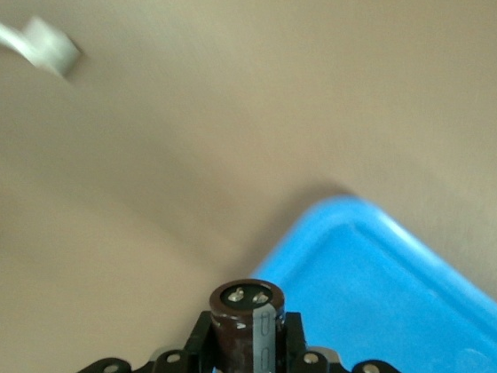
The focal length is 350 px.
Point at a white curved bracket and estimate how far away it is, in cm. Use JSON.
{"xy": [44, 45], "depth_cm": 23.0}
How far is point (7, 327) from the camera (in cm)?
29.7
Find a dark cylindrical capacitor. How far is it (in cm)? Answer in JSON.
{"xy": [248, 306], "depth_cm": 13.1}
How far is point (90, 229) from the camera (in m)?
0.271
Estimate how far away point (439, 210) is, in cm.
24.4
